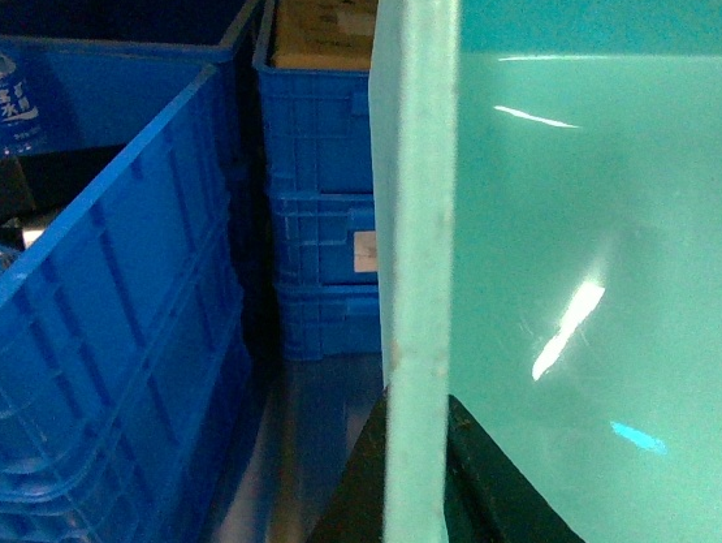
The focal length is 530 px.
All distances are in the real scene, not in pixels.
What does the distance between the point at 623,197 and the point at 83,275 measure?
35.1 cm

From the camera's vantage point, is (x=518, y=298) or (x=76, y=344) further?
(x=76, y=344)

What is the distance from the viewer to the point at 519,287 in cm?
14.5

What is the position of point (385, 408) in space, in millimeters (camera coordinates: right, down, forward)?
(4, 22, 86)

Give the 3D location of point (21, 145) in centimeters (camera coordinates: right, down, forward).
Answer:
(-36.8, -13.7, 59.0)

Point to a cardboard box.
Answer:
(327,22)

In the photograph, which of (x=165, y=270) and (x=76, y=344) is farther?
(x=165, y=270)

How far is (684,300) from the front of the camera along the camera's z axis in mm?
154

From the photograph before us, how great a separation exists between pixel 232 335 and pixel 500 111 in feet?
2.10

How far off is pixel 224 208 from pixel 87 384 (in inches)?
12.22

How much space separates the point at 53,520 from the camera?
0.40 metres

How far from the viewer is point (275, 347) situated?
35.27 inches

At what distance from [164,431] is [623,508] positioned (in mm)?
479

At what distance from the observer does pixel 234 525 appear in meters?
0.66

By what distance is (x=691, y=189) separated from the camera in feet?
0.51

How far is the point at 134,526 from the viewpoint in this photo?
0.47 metres

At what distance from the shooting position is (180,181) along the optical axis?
526mm

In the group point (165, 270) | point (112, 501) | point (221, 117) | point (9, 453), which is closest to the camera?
point (9, 453)
